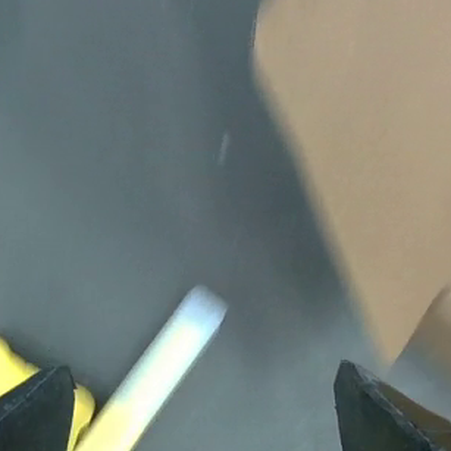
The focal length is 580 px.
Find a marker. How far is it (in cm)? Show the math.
Position in the image: (166, 362)
Endpoints: (125, 380), (161, 406)
Size in pixels = √((161 - 125)² + (406 - 380)²) = 44 px
Physical size ≈ 2.3 cm
Depth = focal length · physical size / size in pixels = 580 · 2.3 / 44 = 30.3 cm
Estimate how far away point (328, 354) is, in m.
0.32
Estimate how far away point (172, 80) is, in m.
0.34
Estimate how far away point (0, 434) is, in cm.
9.9
